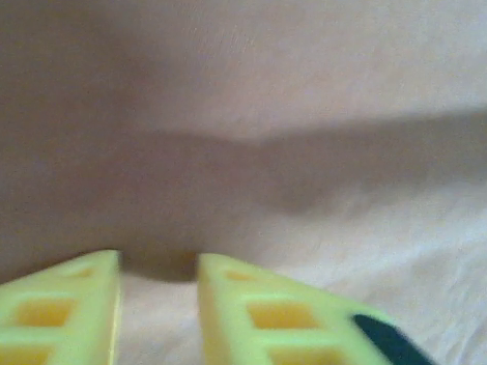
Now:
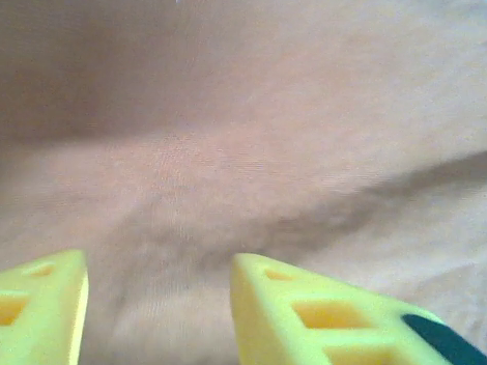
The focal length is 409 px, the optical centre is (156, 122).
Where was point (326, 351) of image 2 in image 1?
on the gripper
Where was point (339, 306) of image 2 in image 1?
on the gripper
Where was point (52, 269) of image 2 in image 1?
on the gripper
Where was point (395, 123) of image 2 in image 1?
out of view
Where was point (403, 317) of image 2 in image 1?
on the gripper
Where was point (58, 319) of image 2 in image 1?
on the gripper
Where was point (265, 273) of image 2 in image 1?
on the gripper
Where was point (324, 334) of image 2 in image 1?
on the gripper
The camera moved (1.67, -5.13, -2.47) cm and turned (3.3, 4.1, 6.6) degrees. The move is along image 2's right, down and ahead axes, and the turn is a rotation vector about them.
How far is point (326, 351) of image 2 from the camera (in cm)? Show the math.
Match in image 1: it moves with the camera, so can't triangulate
Estimated depth ≈ 5.7 cm
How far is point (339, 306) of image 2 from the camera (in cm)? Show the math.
Match in image 1: it moves with the camera, so can't triangulate
Estimated depth ≈ 7.0 cm
